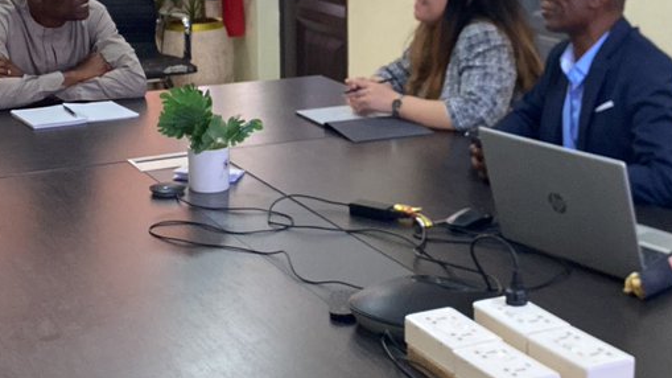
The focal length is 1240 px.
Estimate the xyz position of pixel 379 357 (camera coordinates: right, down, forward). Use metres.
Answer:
(0.06, 0.24, 1.78)

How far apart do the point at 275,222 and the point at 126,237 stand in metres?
0.29

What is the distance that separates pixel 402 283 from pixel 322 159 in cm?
102

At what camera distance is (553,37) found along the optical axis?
426 centimetres

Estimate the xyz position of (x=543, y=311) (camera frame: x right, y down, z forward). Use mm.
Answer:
(295, 173, 1758)

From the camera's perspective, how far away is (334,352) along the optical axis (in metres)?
1.80

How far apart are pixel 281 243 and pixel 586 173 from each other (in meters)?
0.61

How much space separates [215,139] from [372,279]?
601 millimetres

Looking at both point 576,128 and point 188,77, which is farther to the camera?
point 188,77

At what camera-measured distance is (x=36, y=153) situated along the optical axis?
3026 mm

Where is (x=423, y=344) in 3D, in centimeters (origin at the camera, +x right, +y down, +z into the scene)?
(12, 21, 171)

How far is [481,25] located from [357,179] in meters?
0.72

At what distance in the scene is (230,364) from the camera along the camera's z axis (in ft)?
5.79

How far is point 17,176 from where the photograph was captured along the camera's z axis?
9.22 feet

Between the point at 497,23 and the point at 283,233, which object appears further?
the point at 497,23

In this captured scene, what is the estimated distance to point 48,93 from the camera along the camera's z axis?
140 inches

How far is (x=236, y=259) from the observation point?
2.21m

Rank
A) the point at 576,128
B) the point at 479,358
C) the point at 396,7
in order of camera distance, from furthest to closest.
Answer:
1. the point at 396,7
2. the point at 576,128
3. the point at 479,358

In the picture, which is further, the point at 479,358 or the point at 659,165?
the point at 659,165

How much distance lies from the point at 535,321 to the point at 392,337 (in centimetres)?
22

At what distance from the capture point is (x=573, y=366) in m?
1.58

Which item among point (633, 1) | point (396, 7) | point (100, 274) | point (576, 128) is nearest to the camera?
point (100, 274)

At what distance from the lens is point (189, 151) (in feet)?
8.45
